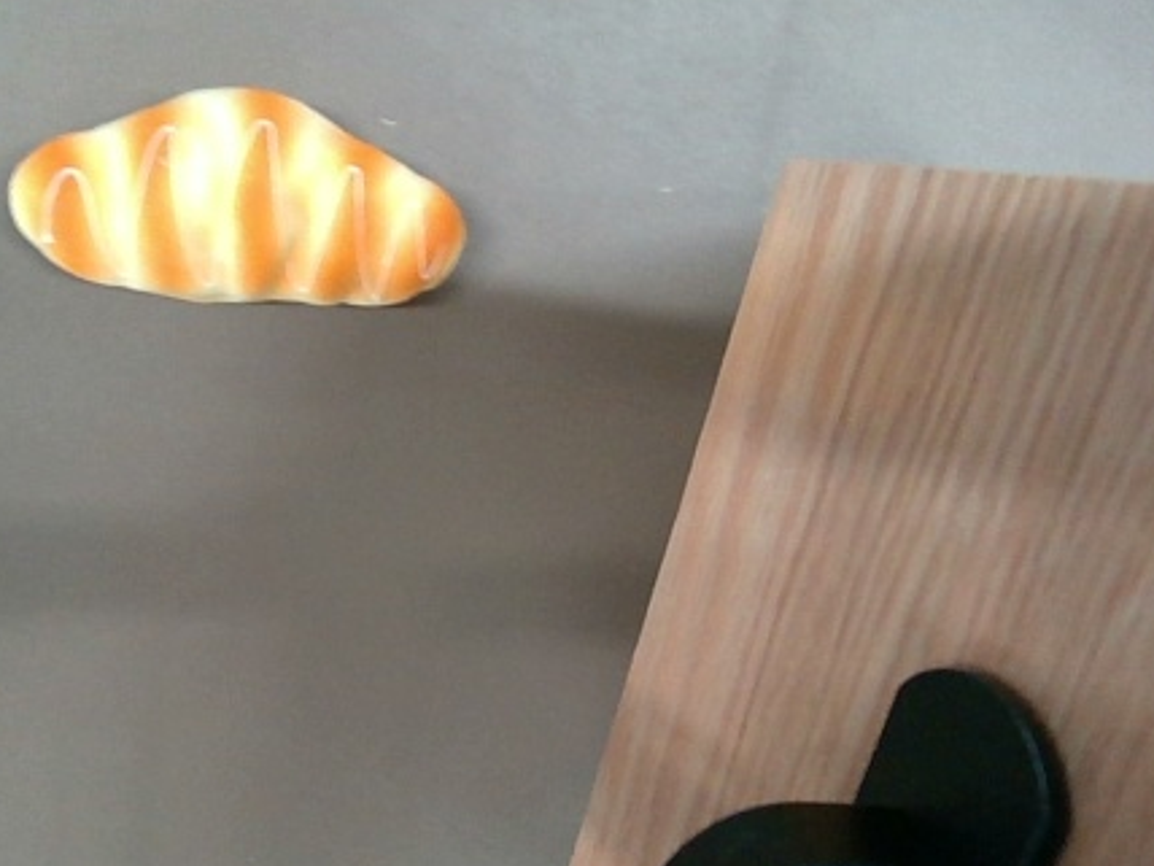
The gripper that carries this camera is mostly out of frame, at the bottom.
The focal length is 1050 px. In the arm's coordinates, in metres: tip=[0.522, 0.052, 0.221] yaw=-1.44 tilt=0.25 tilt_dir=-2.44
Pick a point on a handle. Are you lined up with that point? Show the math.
Handle: at (958, 781)
Spot straight below the gripper: (298, 446)
Offset right in the picture ≈ 0.075 m
Offset up in the picture ≈ 0.029 m (measured parallel to the ground, though from here the point appears below the landing spot)
Picture right, in the arm's axes = (cos(yaw), sin(yaw)) = (cos(-1.44), sin(-1.44)) = (0.130, -0.991)
Picture up, in the arm's axes = (-sin(yaw), cos(yaw)) = (0.991, 0.130)
Move = offset right * picture right + offset up * picture up = 0.075 * (0.130, -0.991) + 0.029 * (0.991, 0.130) = (0.038, -0.071) m
Goal = tip + move = (0.522, 0.052) + (0.038, -0.071) = (0.560, -0.019) m
Distance to move = sqrt(0.038^2 + (-0.071)^2) = 0.081 m
Lined up (within 0.02 m)? 0.081 >= 0.02, so no
